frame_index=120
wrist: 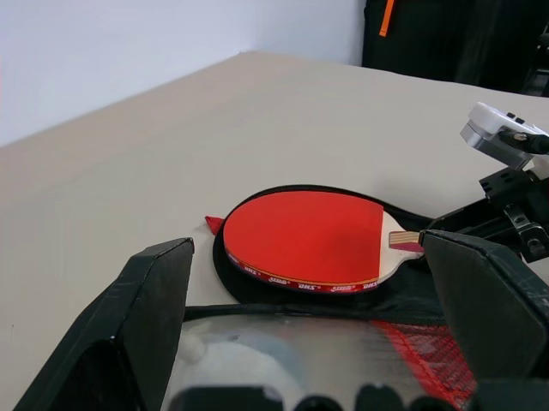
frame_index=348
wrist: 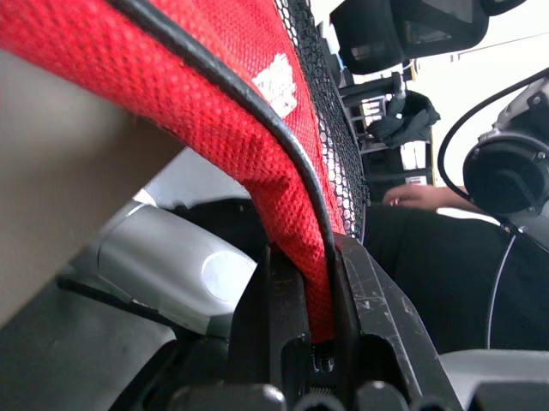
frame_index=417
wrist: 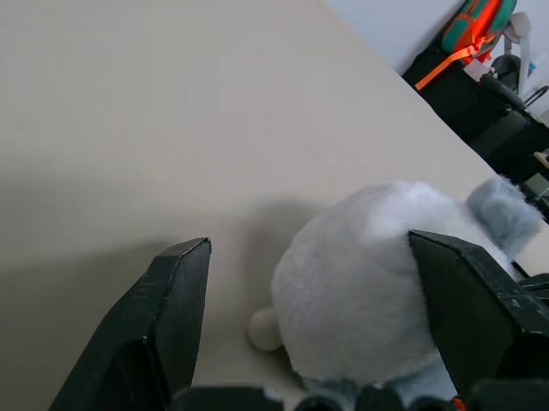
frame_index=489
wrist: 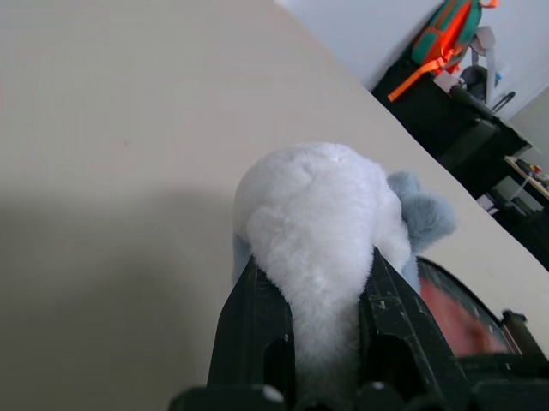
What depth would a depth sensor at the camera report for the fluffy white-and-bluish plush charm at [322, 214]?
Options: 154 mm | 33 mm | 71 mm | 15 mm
71 mm
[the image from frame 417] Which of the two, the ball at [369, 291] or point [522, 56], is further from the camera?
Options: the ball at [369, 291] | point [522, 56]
point [522, 56]
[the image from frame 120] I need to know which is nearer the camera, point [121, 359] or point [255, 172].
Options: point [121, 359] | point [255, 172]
point [121, 359]
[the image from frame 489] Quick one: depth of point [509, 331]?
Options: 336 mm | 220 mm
220 mm
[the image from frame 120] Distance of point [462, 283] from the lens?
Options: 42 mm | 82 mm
82 mm
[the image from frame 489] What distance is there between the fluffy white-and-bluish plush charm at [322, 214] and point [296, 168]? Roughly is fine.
15 mm
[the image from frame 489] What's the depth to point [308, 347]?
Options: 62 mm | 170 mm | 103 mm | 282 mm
62 mm
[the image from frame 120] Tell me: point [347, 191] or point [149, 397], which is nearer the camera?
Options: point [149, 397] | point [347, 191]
point [149, 397]
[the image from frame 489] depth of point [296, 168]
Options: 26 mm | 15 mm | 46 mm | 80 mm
80 mm
